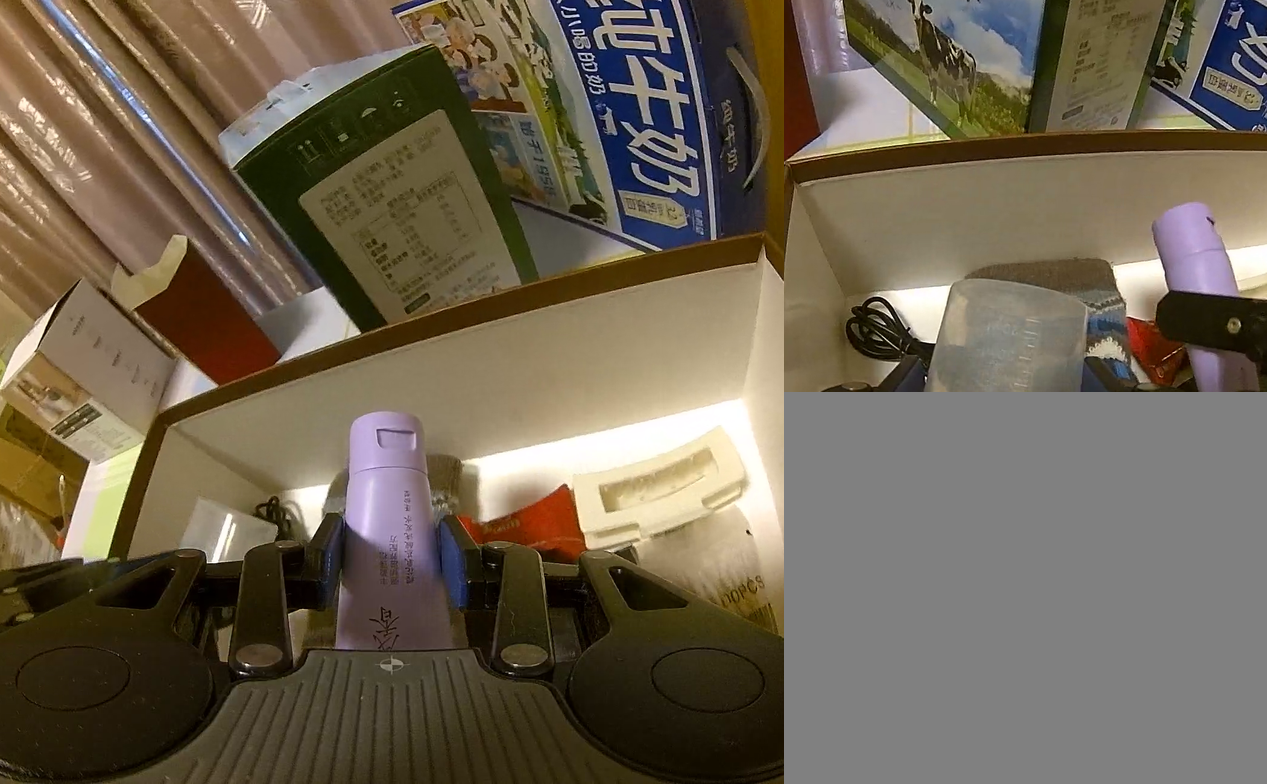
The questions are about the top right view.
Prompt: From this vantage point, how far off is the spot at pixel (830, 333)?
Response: About 0.207 metres

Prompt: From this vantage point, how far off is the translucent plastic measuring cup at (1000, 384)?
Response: About 0.130 metres

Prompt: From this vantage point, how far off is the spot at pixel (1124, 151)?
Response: About 0.214 metres

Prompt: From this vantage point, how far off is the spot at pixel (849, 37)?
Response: About 0.427 metres

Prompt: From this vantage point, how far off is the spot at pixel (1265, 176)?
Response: About 0.250 metres

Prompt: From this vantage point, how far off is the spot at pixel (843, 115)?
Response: About 0.369 metres

